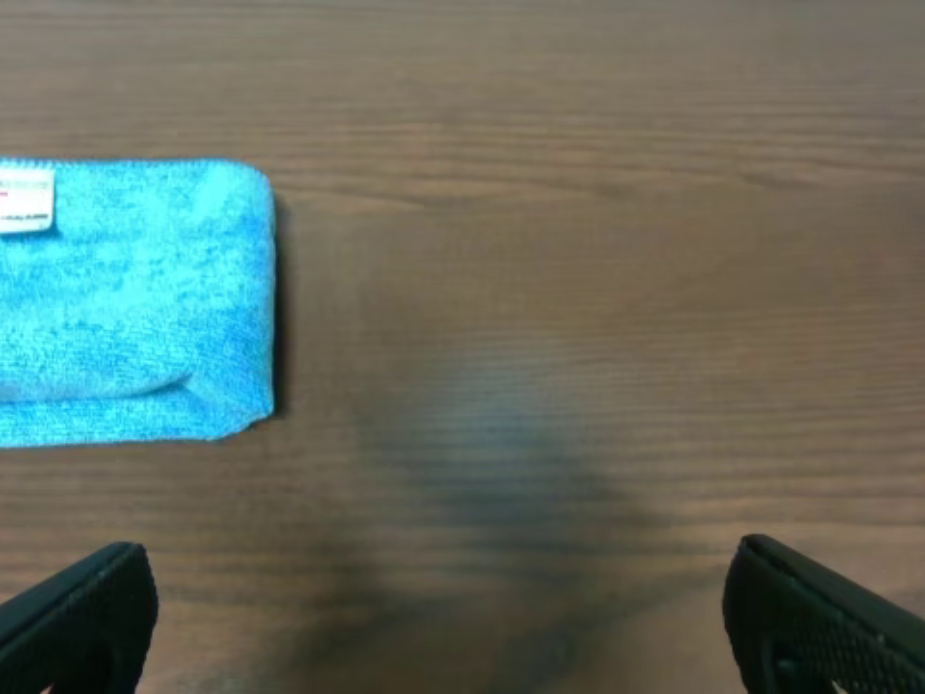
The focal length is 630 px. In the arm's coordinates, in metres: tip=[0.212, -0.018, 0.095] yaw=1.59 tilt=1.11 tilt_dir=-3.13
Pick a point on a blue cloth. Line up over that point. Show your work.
Blue cloth: at (79, 334)
Spot straight below the gripper: (413, 689)
Offset right in the picture ≈ -0.117 m
Offset up in the picture ≈ 0.099 m
Picture right, in the arm's axes = (cos(yaw), sin(yaw)) = (cos(1.59), sin(1.59)) = (-0.019, 1.000)
Picture up, in the arm's axes = (-sin(yaw), cos(yaw)) = (-1.000, -0.019)
Move = offset right × picture right + offset up × picture up = -0.117 × (-0.019, 1.000) + 0.099 × (-1.000, -0.019) = (-0.097, -0.119) m
Target = tip + move = (0.212, -0.018) + (-0.097, -0.119) = (0.115, -0.137) m
Length of the move = √((-0.097)² + (-0.119)²) = 0.154 m
Lined up already (within 0.02 m)? 0.154 ≥ 0.02, so no
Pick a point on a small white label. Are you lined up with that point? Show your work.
Small white label: at (24, 186)
Spot straight below the gripper: (413, 689)
Offset right in the picture ≈ -0.161 m
Offset up in the picture ≈ 0.168 m
Picture right, in the arm's axes = (cos(yaw), sin(yaw)) = (cos(1.59), sin(1.59)) = (-0.019, 1.000)
Picture up, in the arm's axes = (-sin(yaw), cos(yaw)) = (-1.000, -0.019)
Move = offset right × picture right + offset up × picture up = -0.161 × (-0.019, 1.000) + 0.168 × (-1.000, -0.019) = (-0.165, -0.164) m
Target = tip + move = (0.212, -0.018) + (-0.165, -0.164) = (0.047, -0.182) m
Length of the move = √((-0.165)² + (-0.164)²) = 0.233 m
Lined up (within 0.02 m)? 0.233 ≥ 0.02, so no
